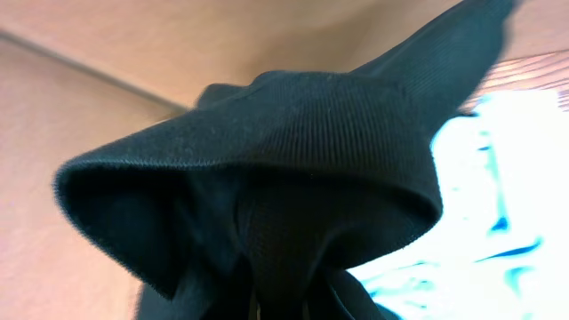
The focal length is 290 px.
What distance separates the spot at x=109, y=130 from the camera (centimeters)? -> Estimated at 40.8 cm.
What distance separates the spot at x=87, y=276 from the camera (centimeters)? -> Estimated at 36.0 cm.
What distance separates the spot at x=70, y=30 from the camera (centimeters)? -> Estimated at 25.5 cm.
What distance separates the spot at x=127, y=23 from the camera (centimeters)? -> Estimated at 24.1 cm.
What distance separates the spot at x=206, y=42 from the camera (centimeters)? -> Estimated at 26.1 cm.
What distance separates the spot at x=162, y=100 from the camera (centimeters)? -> Estimated at 42.4 cm.
